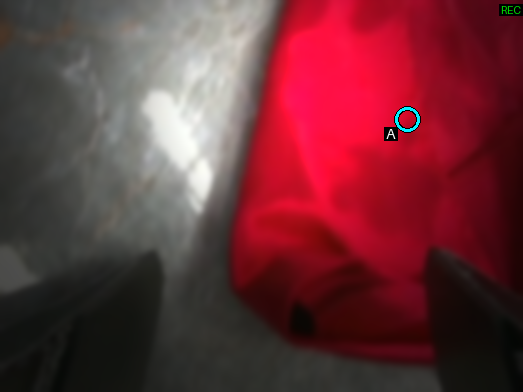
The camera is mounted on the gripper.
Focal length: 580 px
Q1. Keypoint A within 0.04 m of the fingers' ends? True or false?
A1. False.

